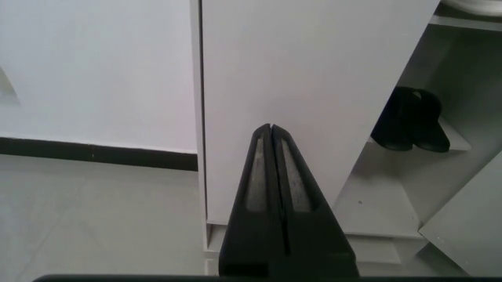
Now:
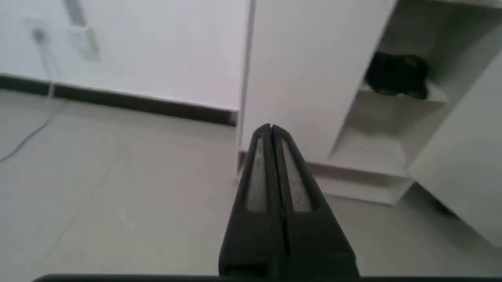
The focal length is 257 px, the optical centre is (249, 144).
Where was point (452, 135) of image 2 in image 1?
[486, 200]
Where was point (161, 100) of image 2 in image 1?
[108, 148]
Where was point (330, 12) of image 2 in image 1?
[319, 59]
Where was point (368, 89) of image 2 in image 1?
[371, 142]
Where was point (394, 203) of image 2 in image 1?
[403, 263]
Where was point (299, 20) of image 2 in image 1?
[271, 71]
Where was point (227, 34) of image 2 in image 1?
[181, 67]
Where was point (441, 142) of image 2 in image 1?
[468, 208]
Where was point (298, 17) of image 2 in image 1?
[269, 67]
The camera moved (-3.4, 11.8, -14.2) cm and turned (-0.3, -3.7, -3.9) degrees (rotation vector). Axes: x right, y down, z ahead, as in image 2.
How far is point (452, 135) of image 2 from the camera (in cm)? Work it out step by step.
Same point in image 1: (486, 200)
Lens distortion: small
Without the rotation = (486, 200) rotated by (0.3, 3.7, 3.9) degrees = (514, 220)
Shift in y = 220 - 135 = 85 px
Pixels from centre = 220 - 144 = 76 px
Depth = (focal length × move down - pixels from centre × move ahead) / shift = (257 × 11.8 - 76 × (-14.2)) / 85 = (3032.6 - (-1079.2)) / 85 = 4111.8 / 85 = 48.4 cm
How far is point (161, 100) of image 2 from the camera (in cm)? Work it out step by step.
Same point in image 1: (108, 148)
Lens distortion: small
Without the rotation = (108, 148) rotated by (0.3, 3.7, 3.9) degrees = (129, 138)
Shift in y = 138 - 100 = 38 px
Pixels from centre = 138 - 144 = -6 px
Depth = (focal length × move down - pixels from centre × move ahead) / shift = (257 × 11.8 - (-6) × (-14.2)) / 38 = (3032.6 - 85.2) / 38 = 2947.4 / 38 = 77.6 cm
